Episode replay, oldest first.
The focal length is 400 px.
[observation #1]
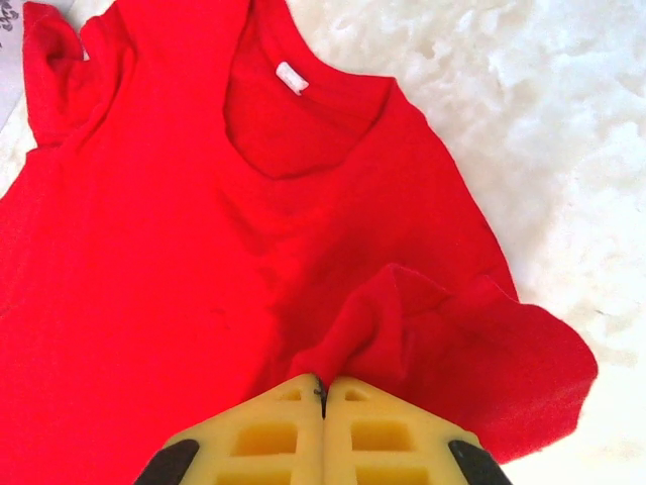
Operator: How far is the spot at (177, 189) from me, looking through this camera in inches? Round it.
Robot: approximately 12 in
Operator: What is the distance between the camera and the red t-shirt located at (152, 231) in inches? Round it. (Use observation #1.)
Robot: approximately 12 in
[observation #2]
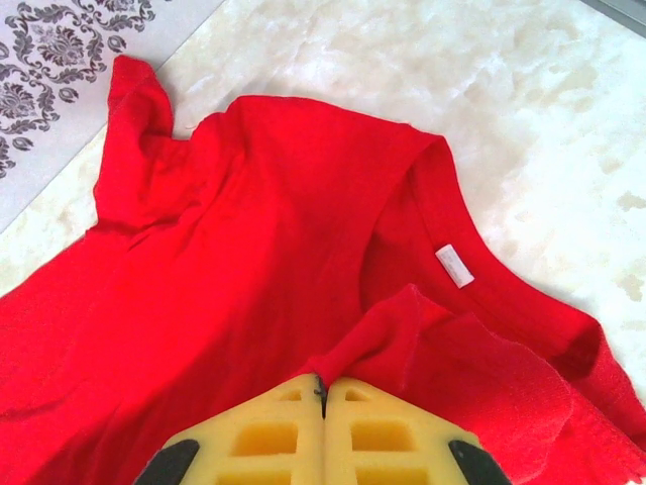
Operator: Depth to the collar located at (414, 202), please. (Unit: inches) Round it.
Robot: approximately 10 in
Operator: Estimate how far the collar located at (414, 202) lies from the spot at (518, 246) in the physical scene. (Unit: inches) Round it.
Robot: approximately 3 in
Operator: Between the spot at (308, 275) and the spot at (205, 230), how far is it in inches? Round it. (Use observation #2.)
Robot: approximately 4 in
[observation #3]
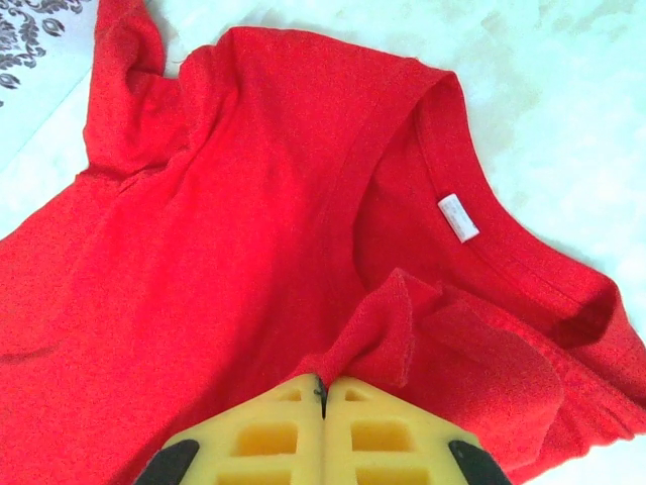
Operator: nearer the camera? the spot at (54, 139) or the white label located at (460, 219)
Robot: the white label located at (460, 219)
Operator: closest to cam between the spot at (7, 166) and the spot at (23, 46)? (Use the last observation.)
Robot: the spot at (23, 46)
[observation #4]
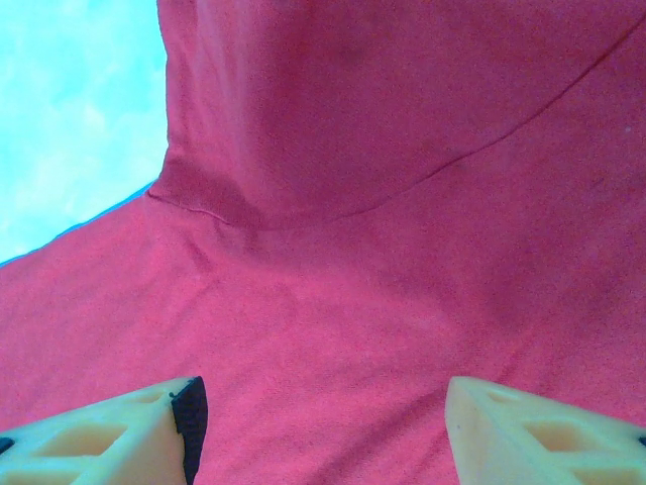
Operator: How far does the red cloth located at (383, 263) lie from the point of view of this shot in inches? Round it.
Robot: approximately 5 in
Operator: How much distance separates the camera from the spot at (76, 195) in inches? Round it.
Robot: approximately 8 in
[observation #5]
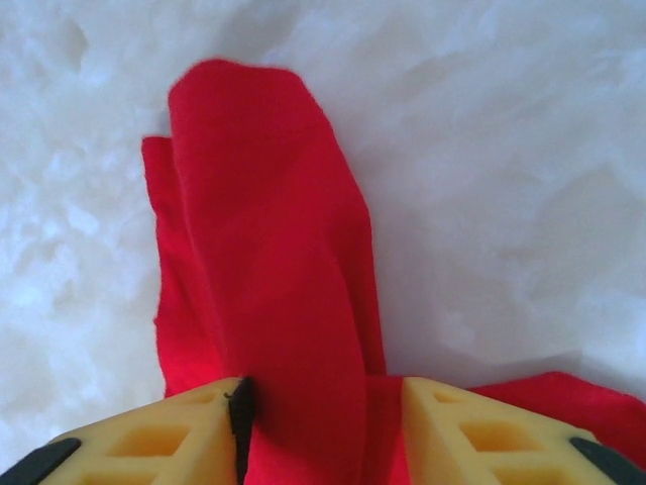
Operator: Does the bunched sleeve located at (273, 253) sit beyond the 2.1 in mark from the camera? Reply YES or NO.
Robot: YES
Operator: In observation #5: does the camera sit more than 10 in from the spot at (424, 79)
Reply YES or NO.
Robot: NO
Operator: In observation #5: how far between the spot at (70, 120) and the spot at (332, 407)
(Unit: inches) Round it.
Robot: approximately 5 in
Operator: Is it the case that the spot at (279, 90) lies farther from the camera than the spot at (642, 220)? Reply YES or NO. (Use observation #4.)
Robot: YES
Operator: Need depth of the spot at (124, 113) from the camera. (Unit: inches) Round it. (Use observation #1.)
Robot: approximately 14 in
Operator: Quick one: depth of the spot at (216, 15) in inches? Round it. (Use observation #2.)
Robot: approximately 14 in
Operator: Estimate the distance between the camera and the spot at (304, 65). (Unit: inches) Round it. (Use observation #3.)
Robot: approximately 10 in
